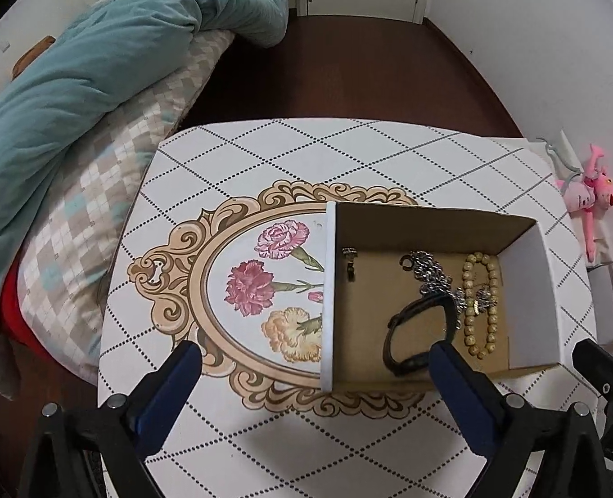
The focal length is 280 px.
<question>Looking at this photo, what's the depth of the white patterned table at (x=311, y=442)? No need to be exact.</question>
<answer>18 centimeters</answer>
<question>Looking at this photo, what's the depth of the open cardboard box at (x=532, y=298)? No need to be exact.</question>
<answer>17 centimeters</answer>
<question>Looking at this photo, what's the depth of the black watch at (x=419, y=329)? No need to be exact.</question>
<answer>21 centimeters</answer>
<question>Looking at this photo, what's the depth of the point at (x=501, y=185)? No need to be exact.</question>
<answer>27 centimeters</answer>
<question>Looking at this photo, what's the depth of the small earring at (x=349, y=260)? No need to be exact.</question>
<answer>24 centimeters</answer>
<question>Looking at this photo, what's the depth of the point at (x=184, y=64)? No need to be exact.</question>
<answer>43 centimeters</answer>
